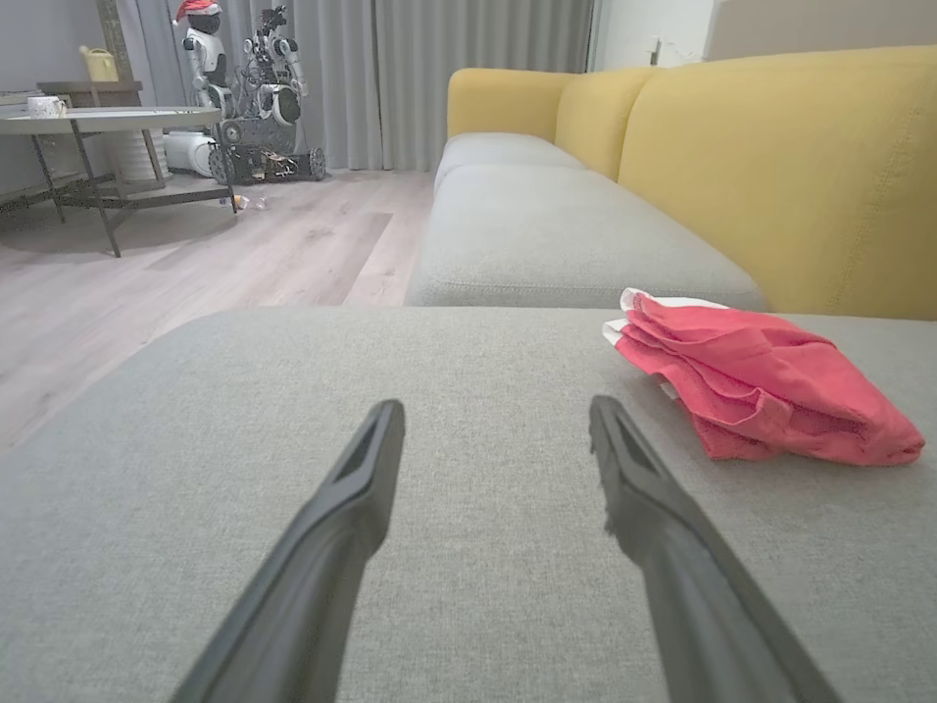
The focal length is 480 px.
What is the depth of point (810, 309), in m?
0.723
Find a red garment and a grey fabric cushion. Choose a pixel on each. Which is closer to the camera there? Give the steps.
Red garment: at (779, 395), depth ≈ 27.6 cm
Grey fabric cushion: at (936, 564), depth ≈ 24.5 cm
Depths: 24.5 < 27.6
Answer: grey fabric cushion
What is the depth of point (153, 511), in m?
0.260
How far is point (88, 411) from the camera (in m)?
0.351
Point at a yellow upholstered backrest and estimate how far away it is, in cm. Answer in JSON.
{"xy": [862, 167], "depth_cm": 62.2}
